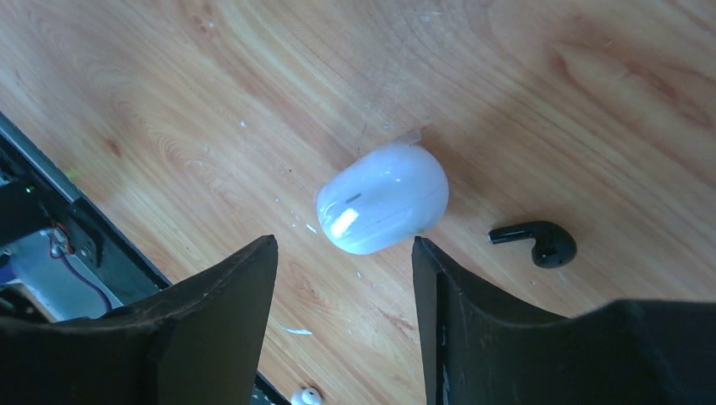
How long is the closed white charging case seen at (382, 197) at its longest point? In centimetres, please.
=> 5.9
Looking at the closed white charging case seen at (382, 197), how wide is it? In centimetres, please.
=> 3.8
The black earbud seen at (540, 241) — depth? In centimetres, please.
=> 13.7
